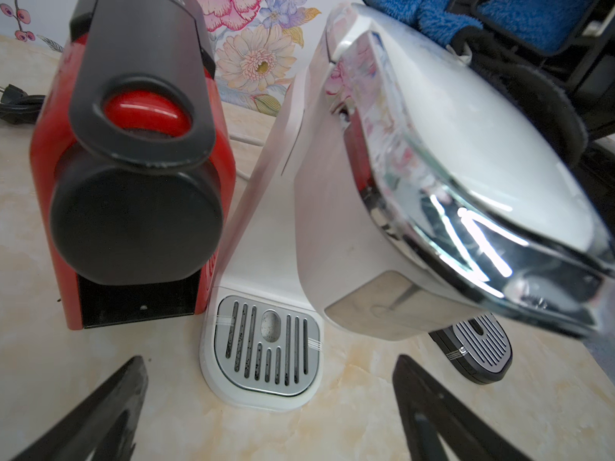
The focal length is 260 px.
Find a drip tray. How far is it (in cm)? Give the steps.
Position in the image: (266, 338)
Edge pixels: (214, 335), (318, 361)
Size in the image = √((318 − 214)² + (361 − 335)²) = 107 px
True size ≈ 9.9 cm
Distance = focal length × true size / size in the image = 260 × 9.9 / 107 = 24.1 cm
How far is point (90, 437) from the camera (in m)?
0.065
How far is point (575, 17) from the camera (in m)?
0.110
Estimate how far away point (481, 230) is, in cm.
6.3
